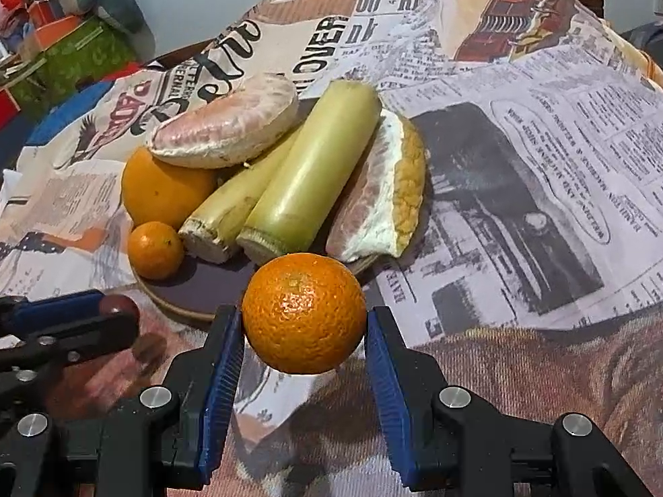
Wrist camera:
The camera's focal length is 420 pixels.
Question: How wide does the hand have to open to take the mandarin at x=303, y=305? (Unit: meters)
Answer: 0.036 m

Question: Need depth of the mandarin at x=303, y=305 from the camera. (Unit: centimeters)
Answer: 11.3 cm

